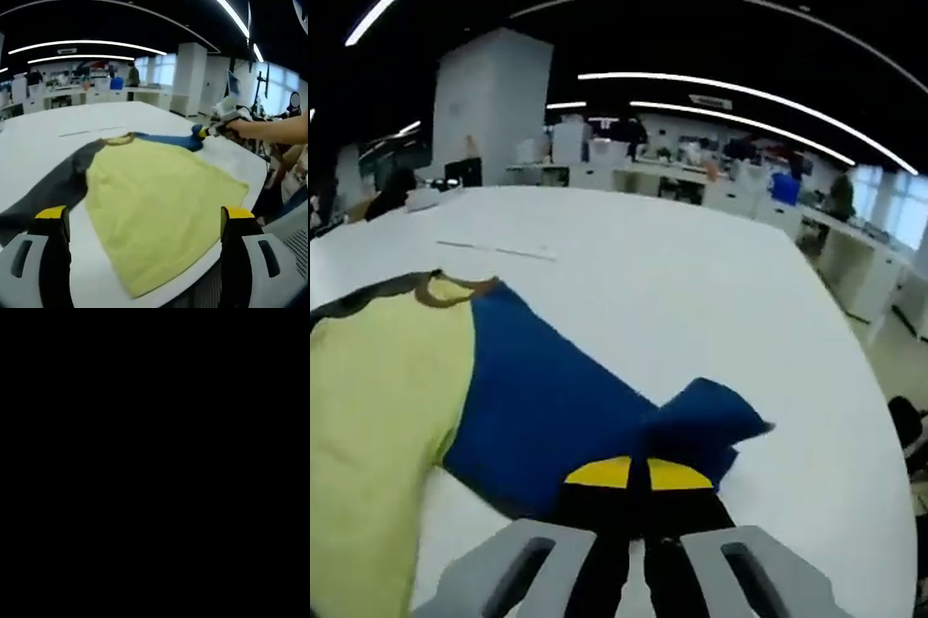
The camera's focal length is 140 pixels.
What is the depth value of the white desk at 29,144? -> 35.3cm or so.
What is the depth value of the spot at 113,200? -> 24.3cm or so.
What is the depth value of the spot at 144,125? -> 65.3cm or so.
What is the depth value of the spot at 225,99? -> 36.8cm or so.
